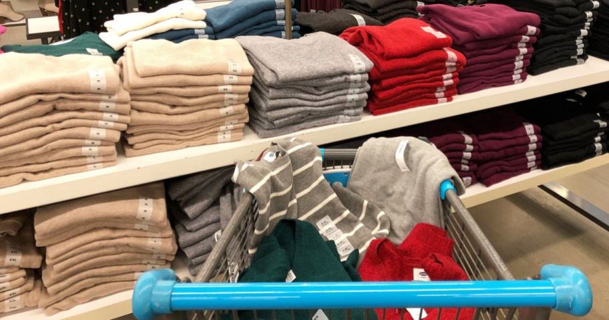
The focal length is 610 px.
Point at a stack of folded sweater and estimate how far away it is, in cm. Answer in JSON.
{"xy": [102, 244], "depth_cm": 131.9}
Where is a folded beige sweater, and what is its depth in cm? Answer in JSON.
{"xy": [101, 224], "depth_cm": 131.1}
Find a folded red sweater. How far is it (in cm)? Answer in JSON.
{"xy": [394, 38], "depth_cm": 150.3}
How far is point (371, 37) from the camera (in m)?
1.531
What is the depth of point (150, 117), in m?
1.293
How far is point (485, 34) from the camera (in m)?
1.569
